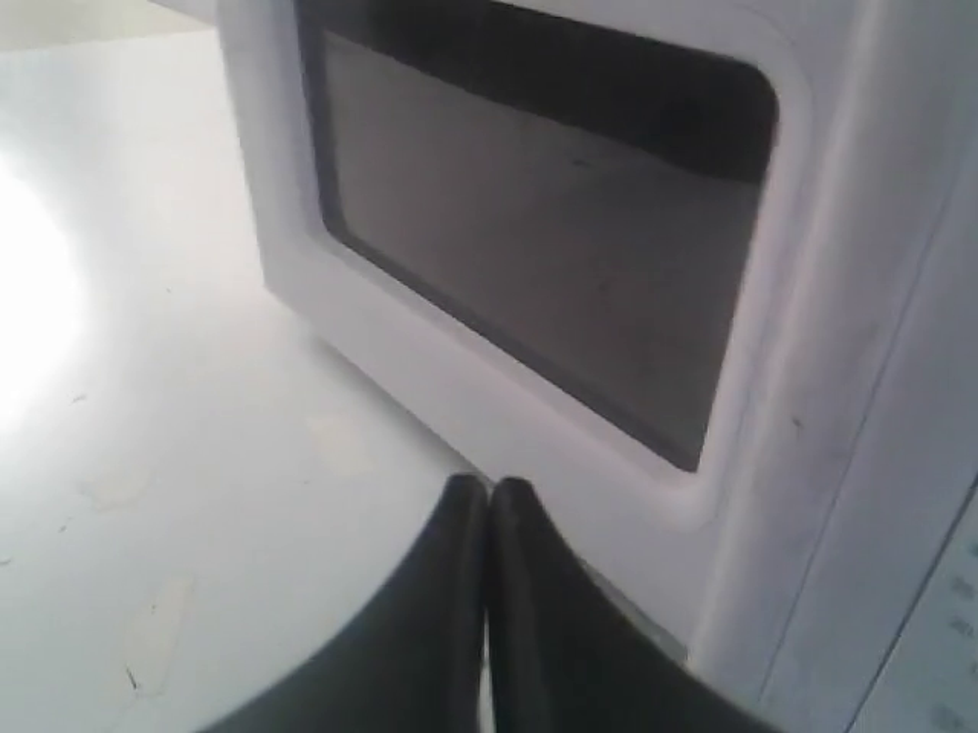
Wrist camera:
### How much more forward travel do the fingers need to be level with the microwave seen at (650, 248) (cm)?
10.5

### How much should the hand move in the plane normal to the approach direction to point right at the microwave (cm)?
right: 4.8 / up: 2.1

